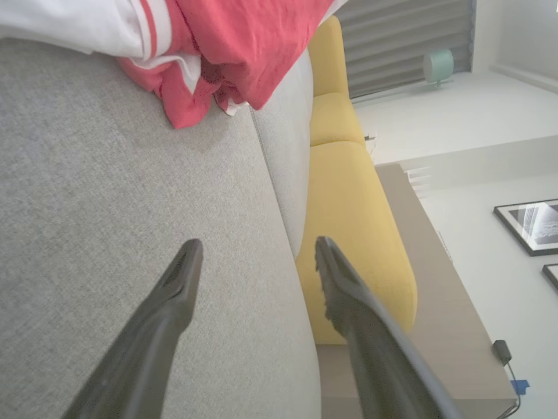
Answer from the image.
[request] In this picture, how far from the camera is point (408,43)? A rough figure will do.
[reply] About 11ft.
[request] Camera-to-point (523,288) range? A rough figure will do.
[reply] About 4ft.
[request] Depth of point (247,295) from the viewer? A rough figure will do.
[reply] About 1ft.
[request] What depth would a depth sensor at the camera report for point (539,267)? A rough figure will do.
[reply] About 5ft.
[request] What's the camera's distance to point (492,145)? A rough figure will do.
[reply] About 6ft.
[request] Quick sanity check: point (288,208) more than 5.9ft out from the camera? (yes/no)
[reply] No.
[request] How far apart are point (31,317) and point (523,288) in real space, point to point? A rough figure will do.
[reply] About 6ft.
